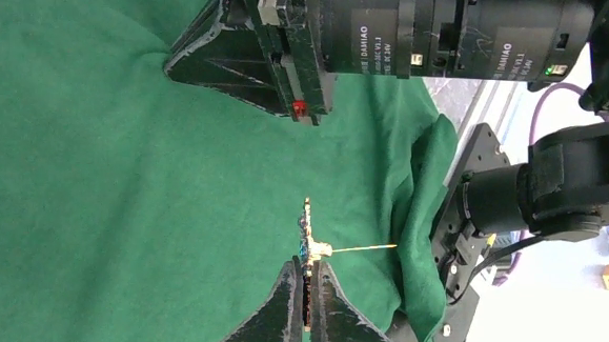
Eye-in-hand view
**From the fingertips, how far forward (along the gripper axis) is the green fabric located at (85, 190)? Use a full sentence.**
Moving straight along its axis, the tool tip reaches the level of the green fabric located at (85, 190) after 7.6 centimeters.

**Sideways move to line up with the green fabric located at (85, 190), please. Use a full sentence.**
With respect to the gripper tips, the lateral displacement of the green fabric located at (85, 190) is 11.4 centimeters left.

